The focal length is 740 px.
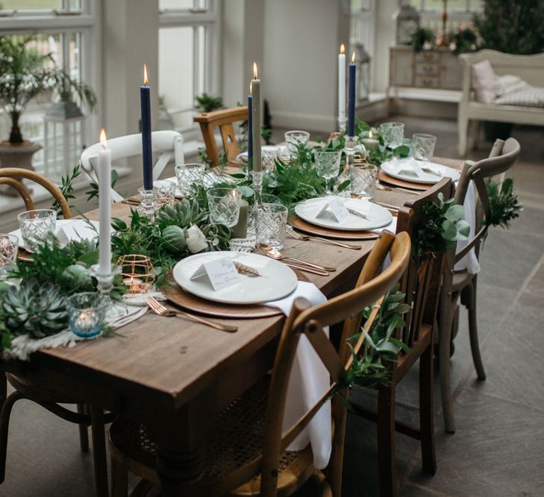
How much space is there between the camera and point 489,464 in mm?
2316

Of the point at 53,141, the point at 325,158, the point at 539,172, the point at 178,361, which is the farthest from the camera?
the point at 539,172

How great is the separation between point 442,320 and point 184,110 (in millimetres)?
3505

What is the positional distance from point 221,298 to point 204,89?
14.3 ft

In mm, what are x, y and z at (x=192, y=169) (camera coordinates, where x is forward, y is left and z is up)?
(2189, 233, 233)

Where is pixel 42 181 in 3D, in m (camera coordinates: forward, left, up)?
(2.26, 0.70, 0.20)

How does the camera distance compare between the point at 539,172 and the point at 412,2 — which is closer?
the point at 539,172

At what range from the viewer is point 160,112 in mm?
5258

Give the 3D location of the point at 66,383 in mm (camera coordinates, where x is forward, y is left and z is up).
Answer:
(1374, 381, -250)

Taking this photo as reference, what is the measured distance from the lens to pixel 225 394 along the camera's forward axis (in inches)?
55.5

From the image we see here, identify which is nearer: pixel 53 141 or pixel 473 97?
pixel 53 141

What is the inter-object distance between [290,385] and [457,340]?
5.92 feet

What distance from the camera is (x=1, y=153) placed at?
12.5 feet

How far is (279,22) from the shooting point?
7.42 metres

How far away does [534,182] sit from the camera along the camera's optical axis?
19.3 ft

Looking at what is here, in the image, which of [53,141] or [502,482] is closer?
[502,482]

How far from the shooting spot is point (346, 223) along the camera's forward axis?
7.00ft

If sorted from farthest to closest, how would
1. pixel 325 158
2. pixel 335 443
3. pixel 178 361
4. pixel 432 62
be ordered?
pixel 432 62
pixel 325 158
pixel 335 443
pixel 178 361

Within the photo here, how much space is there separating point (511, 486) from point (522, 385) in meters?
0.67

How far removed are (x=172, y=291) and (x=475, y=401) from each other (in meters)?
1.51

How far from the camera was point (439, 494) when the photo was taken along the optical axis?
7.12 feet

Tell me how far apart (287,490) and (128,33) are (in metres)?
3.48

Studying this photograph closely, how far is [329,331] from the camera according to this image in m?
2.37
